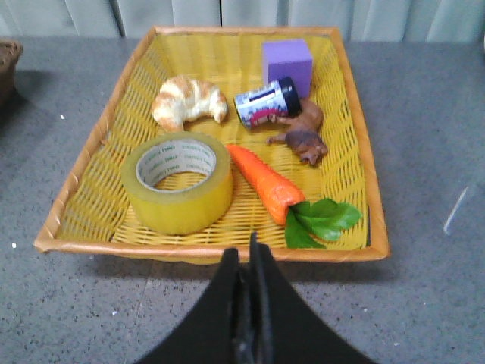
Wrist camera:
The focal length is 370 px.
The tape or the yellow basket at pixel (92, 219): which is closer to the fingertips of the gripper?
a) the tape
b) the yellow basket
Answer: a
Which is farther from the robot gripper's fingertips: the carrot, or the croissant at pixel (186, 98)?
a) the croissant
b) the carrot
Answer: a
